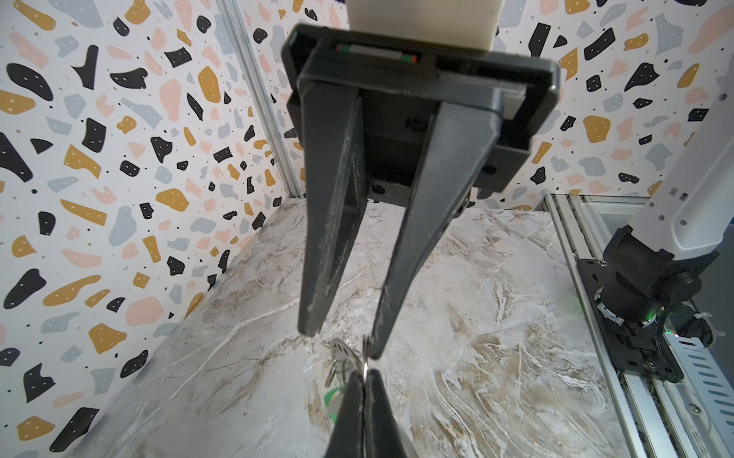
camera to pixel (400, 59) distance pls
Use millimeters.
89 millimeters, roughly.
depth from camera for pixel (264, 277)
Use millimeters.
Around 585 millimeters.
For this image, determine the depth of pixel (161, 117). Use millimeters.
483 millimeters.
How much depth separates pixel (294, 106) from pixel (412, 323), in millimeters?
The gap is 345 millimeters.
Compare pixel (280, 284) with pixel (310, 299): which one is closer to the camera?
Pixel (310, 299).
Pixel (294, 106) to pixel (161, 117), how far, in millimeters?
Just about 541 millimeters.
